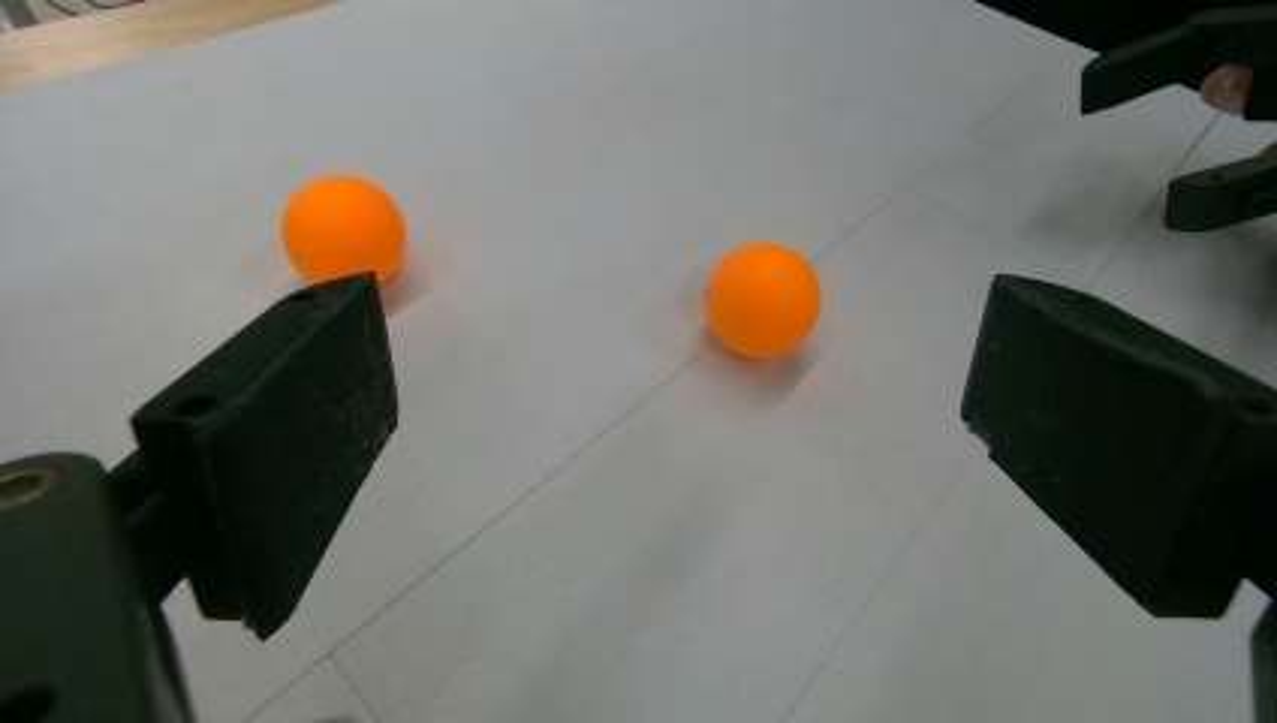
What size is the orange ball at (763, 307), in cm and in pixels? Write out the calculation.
Physical size ≈ 3.8 cm
Edge pixels: (763, 242), (763, 356)
Size in pixels = 356 - 242 = 114 px
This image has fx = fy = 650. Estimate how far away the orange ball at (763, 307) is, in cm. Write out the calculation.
Distance = focal length * physical size / size in pixels = 650 * 3.8 / 114 = 21.7 cm
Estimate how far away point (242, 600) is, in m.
0.065
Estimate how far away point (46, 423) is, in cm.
19.1
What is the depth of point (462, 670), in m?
0.162
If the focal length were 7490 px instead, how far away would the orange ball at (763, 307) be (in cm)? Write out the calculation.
Distance = focal length * physical size / size in pixels = 7490 * 3.8 / 114 = 249.7 cm
